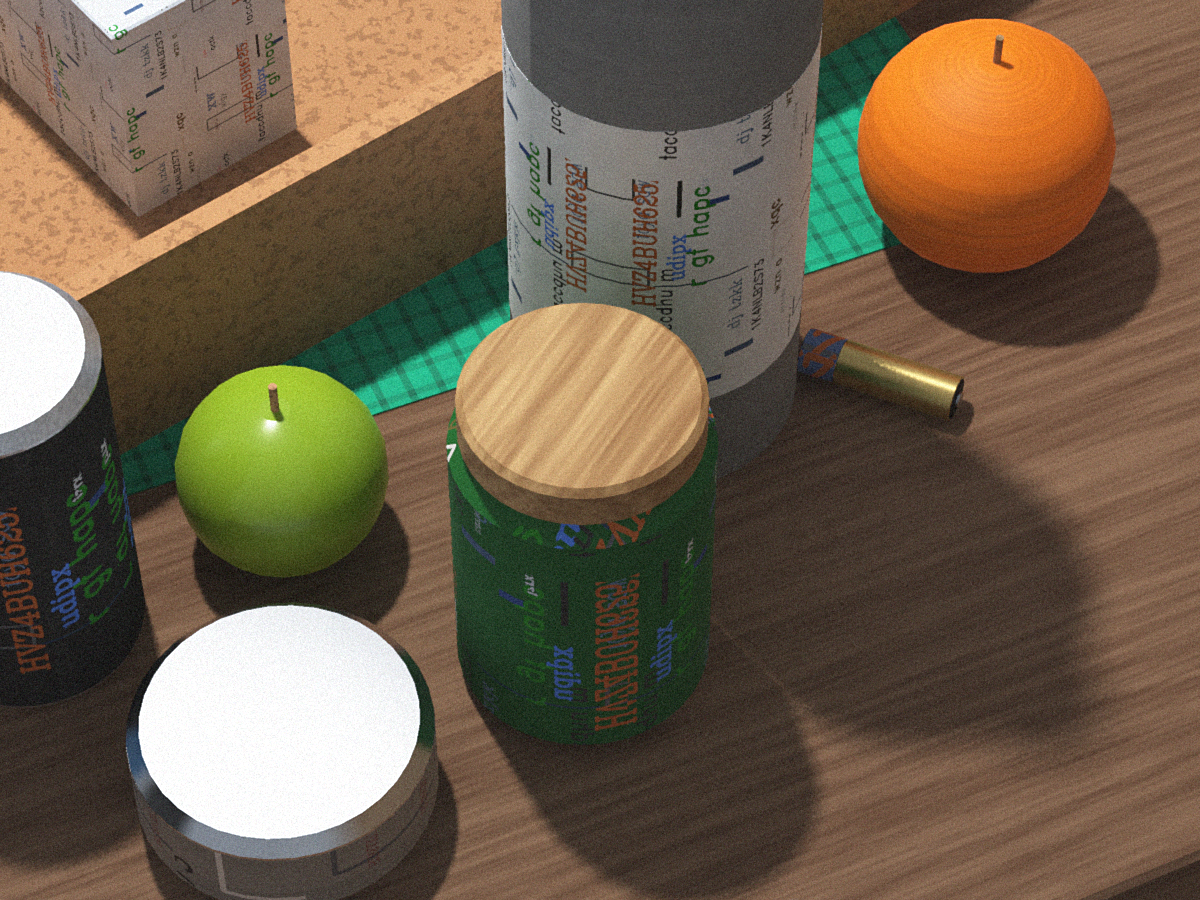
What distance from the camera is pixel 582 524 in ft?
2.930

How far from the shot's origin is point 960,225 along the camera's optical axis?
3.424 feet

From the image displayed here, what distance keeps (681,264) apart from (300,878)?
199mm

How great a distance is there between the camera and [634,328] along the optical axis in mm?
919

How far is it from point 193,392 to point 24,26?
0.461 feet

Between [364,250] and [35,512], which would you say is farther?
[364,250]

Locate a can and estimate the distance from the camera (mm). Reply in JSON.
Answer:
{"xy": [283, 754], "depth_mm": 932}

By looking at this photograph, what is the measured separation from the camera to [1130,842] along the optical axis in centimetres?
95.6

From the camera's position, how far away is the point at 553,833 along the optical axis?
3.141 feet

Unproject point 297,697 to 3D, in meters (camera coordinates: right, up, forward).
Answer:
(-0.083, -0.068, 0.943)

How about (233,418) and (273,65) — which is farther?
(273,65)

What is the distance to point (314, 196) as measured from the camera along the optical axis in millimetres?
1019

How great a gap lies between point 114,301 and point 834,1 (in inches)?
11.00

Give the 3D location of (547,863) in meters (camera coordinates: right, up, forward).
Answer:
(-0.015, -0.115, 0.951)

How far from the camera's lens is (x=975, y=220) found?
1.041 metres

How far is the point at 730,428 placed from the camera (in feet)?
3.344

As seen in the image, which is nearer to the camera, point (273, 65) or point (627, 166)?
point (627, 166)

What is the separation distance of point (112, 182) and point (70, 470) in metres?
0.211
